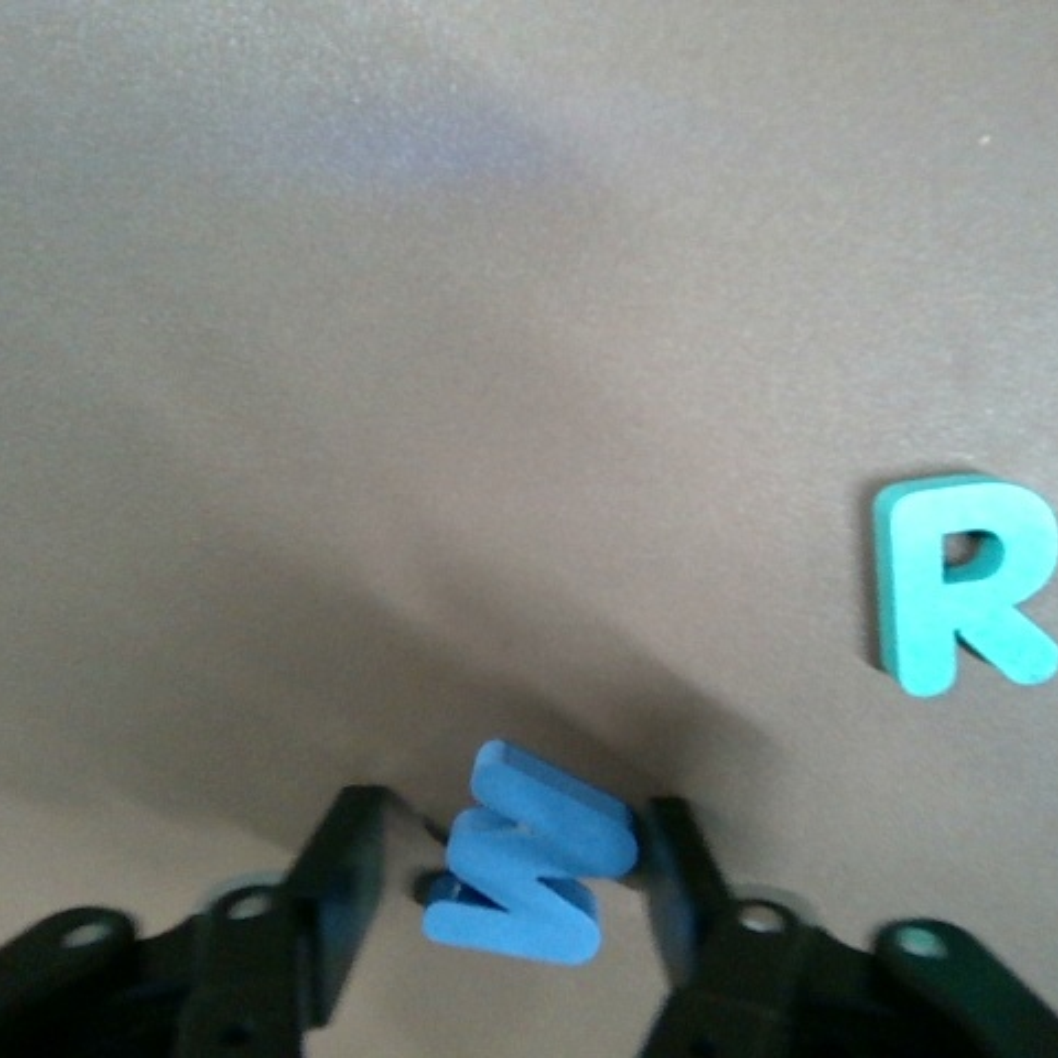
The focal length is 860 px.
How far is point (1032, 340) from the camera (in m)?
0.127
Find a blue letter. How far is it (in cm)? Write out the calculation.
Pixel: (937, 605)
Edge pixels: (880, 589), (1047, 579)
Apparent size = √((1047 − 880)² + (589 − 579)²) = 167 px
Actual size ≈ 2.5 cm
Distance = focal length × actual size ÷ apparent size = 860 × 2.5 ÷ 167 = 12.9 cm
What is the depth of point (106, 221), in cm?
12.9
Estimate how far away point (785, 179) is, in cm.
12.3
